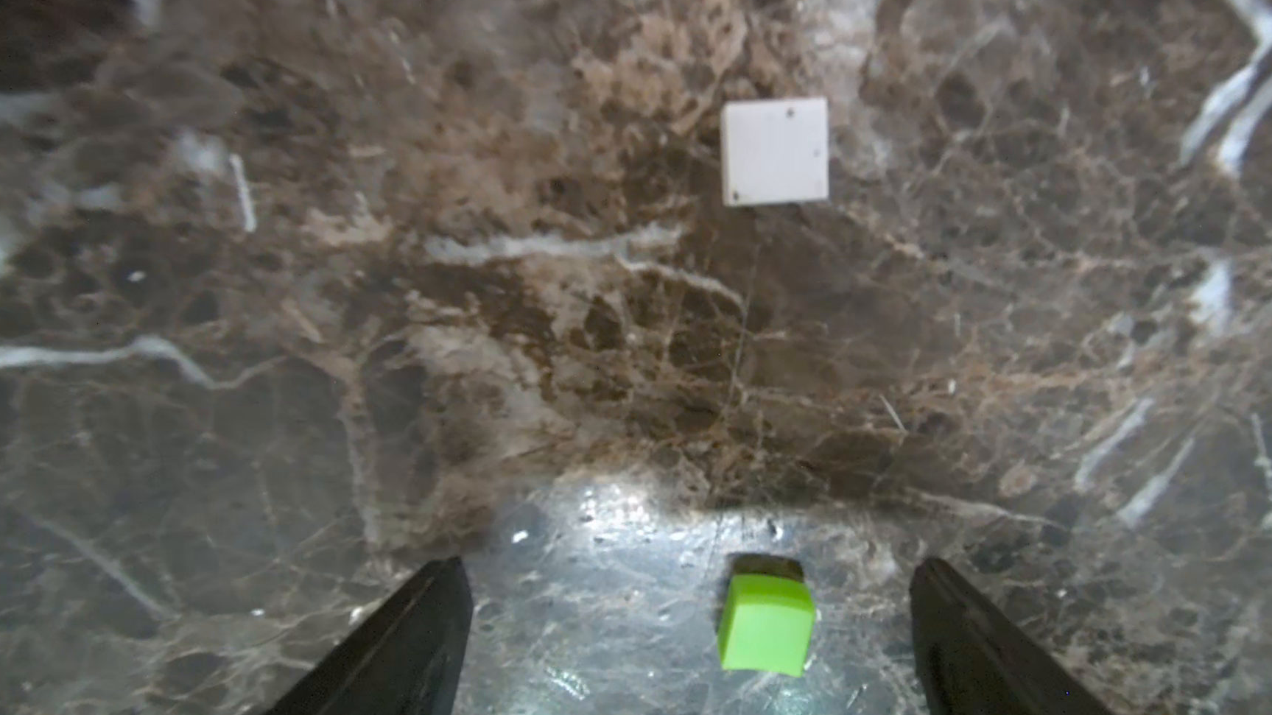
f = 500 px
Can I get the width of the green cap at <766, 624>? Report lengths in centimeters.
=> approx. 1.9 cm
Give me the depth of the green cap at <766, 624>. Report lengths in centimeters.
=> approx. 10.5 cm
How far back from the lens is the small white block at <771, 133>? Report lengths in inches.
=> approx. 3.3 in
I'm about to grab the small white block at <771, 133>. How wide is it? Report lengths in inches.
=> approx. 0.7 in
